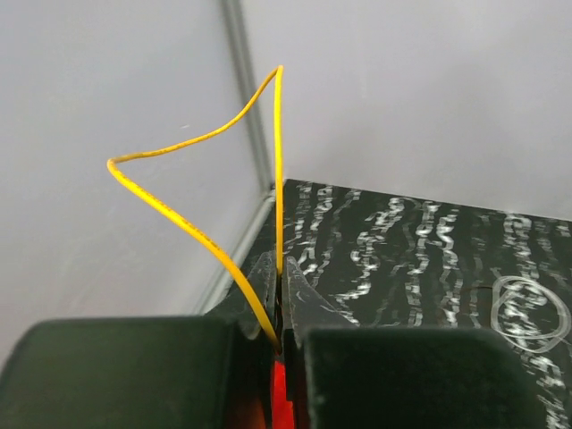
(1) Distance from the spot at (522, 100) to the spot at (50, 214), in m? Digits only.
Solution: 0.694
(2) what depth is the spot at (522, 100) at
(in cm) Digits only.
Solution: 55.9
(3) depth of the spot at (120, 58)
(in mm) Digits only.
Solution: 429
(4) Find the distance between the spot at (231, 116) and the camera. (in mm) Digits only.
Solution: 694
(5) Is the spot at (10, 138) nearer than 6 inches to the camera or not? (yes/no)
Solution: No
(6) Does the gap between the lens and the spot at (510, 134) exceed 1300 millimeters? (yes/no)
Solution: No
